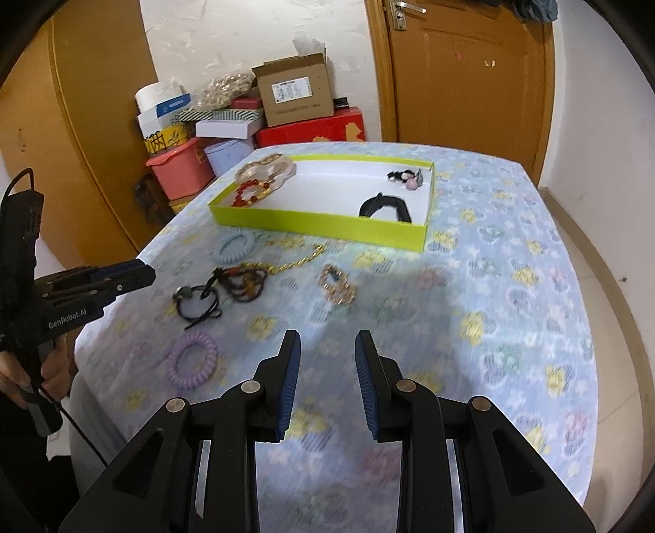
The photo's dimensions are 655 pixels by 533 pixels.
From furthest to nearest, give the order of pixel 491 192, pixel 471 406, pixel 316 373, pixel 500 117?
pixel 500 117
pixel 491 192
pixel 316 373
pixel 471 406

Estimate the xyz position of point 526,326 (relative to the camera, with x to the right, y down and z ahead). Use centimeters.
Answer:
(16.8, 4.4, 15.9)

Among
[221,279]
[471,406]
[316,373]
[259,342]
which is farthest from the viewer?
[221,279]

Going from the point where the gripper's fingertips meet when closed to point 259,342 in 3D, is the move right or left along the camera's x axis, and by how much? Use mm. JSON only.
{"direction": "left", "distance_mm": 56}

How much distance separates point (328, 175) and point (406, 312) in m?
0.264

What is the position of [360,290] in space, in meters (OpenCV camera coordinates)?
(0.029, 0.014, 0.217)

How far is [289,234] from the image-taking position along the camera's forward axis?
0.287 meters

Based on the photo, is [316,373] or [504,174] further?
[504,174]

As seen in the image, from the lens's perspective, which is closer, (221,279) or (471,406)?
(471,406)

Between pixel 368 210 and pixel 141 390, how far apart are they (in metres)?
0.301

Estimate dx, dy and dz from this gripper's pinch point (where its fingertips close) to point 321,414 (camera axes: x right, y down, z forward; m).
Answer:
(-0.004, 0.057, 0.022)

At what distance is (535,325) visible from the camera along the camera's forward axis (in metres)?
0.157

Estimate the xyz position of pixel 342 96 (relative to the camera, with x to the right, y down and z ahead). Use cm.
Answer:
(6.7, -72.6, 84.3)

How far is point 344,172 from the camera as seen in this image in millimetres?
364

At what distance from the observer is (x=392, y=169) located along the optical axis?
329 millimetres

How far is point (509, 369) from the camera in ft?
0.465

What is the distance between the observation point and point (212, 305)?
22.7cm

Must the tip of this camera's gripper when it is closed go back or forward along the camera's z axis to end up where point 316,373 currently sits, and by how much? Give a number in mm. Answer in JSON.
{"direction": "forward", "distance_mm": 43}

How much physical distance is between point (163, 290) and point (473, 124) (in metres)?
1.226

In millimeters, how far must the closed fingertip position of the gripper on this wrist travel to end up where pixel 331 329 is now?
66

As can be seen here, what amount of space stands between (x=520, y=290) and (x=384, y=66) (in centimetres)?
98.4

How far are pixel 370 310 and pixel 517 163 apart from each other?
443mm

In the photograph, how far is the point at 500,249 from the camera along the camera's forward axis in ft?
0.724

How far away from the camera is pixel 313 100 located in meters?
0.733

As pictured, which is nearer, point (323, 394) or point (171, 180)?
point (323, 394)

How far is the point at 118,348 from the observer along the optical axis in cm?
20.8

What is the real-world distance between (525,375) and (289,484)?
0.183 meters
